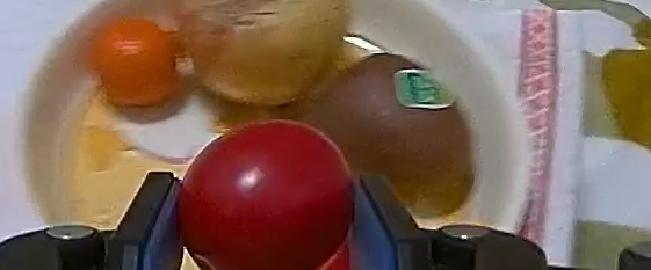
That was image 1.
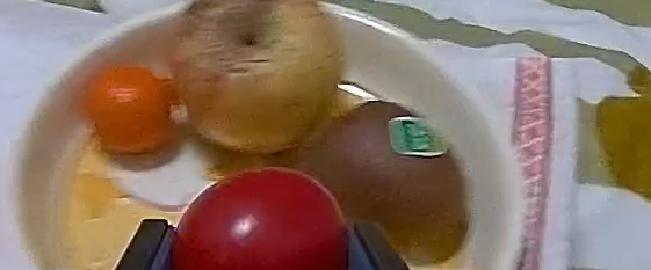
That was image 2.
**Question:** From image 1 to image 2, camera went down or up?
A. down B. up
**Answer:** B.

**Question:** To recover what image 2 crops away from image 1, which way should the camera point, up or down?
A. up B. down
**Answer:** B.

